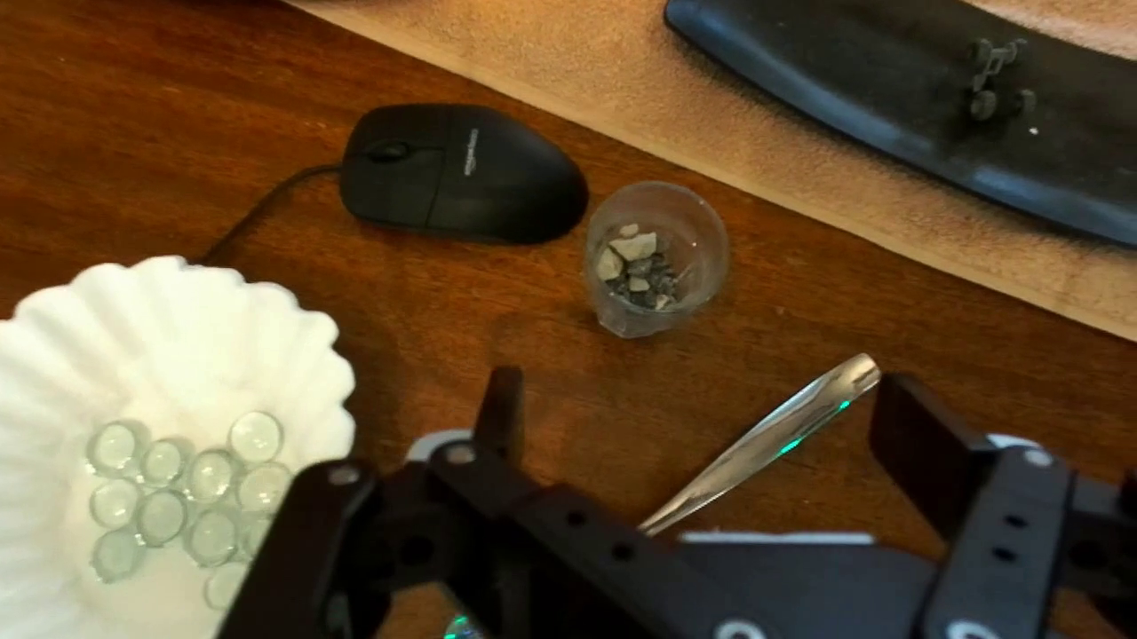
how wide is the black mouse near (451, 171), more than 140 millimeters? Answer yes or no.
No
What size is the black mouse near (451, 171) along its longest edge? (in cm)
10.6 centimeters
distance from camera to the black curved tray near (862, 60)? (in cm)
32.2 centimeters
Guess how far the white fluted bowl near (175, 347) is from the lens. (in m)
0.245 meters
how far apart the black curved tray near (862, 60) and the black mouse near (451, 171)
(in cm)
21.1 centimeters
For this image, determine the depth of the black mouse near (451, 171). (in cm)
26.7 centimeters
